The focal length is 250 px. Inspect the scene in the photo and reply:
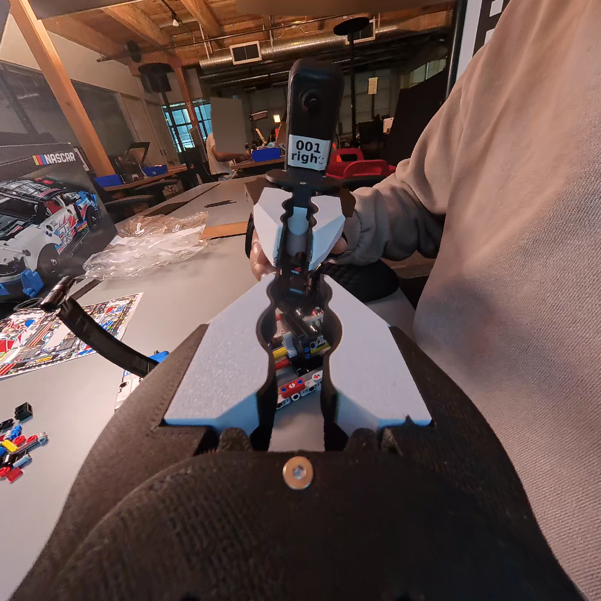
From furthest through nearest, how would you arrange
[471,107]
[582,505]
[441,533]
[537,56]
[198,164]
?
1. [198,164]
2. [471,107]
3. [537,56]
4. [582,505]
5. [441,533]

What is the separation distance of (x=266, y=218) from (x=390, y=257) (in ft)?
0.91

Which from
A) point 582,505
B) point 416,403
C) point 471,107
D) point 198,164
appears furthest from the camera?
point 198,164

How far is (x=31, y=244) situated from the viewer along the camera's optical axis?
478 millimetres

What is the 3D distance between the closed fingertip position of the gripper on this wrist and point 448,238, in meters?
0.17

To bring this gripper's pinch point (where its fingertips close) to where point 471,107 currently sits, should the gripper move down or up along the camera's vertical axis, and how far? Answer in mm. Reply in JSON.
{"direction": "up", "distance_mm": 161}

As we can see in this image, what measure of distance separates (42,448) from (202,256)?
43.3 centimetres

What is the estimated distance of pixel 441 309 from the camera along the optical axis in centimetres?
21.5

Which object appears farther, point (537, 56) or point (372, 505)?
point (537, 56)

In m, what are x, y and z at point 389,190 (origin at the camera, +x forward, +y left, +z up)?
(0.360, -0.127, 0.157)

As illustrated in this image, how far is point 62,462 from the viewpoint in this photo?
215 millimetres

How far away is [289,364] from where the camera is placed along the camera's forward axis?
263mm

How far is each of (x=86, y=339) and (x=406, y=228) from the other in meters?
0.37

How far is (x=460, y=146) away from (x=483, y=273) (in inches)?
5.90

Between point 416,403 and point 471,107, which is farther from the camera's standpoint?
point 471,107

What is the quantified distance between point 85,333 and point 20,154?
1.876 feet

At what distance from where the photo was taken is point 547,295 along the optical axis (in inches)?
5.14

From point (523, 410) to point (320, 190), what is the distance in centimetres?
21.0

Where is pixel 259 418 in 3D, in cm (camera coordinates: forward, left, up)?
(7.2, 1.2, -3.4)

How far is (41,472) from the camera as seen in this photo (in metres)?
0.21

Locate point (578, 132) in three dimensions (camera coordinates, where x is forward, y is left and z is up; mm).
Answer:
(121, -134, 81)

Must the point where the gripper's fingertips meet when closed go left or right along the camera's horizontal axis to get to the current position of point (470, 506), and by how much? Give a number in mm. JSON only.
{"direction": "right", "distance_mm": 31}

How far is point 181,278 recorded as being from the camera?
505mm

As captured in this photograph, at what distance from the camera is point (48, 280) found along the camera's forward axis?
0.50 metres

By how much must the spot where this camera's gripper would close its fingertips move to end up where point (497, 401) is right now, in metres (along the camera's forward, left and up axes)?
(0.010, -0.127, -0.080)

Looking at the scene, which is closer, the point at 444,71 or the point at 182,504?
the point at 182,504

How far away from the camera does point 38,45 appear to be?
282.6cm
